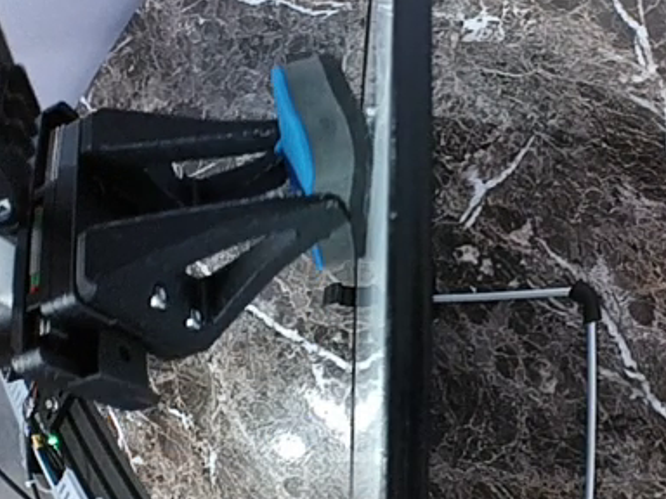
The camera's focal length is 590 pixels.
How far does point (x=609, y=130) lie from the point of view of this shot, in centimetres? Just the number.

31.8

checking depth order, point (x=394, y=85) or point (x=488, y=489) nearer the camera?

point (x=394, y=85)

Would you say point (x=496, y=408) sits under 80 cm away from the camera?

Yes.

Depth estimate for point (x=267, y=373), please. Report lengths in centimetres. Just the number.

42.3

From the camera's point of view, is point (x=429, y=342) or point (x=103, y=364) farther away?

point (x=103, y=364)

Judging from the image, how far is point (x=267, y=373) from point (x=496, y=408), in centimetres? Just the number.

17.0

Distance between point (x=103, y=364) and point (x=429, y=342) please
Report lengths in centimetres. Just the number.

13.9

